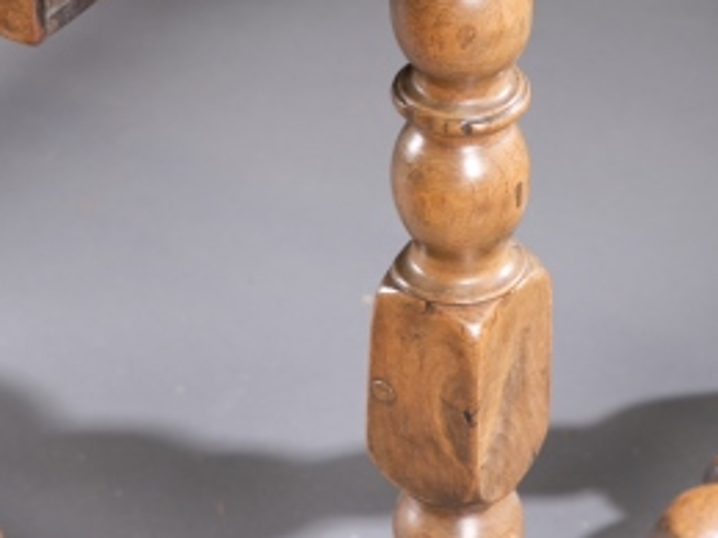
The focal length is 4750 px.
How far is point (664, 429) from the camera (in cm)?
265.0
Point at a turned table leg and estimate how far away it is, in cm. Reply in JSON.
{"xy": [459, 255], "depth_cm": 206.3}
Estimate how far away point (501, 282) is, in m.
2.08
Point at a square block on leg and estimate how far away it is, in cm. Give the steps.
Pixel: (459, 390)
Endpoints: (429, 503), (528, 260)
Size in the image = sqrt((528 - 429)**2 + (503 - 260)**2) = 262 px
Physical size ~ 11.6 cm
Depth = focal length * physical size / size in the image = 4750 * 11.6 / 262 = 210.3 cm
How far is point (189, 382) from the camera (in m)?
2.68
